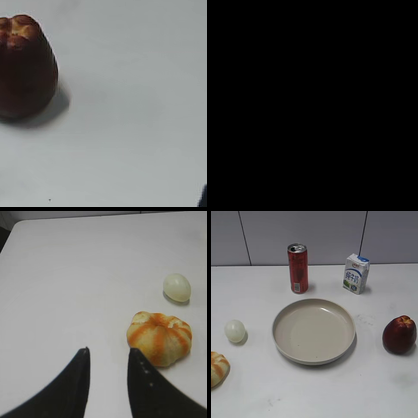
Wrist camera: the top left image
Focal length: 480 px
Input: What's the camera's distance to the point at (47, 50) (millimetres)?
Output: 373 mm.
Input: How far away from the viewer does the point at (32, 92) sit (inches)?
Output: 14.5 in.
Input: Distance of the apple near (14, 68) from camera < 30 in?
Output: Yes.
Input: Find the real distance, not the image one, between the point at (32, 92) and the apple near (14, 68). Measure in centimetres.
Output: 2.6 cm.
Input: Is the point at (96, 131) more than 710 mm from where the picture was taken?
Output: No.
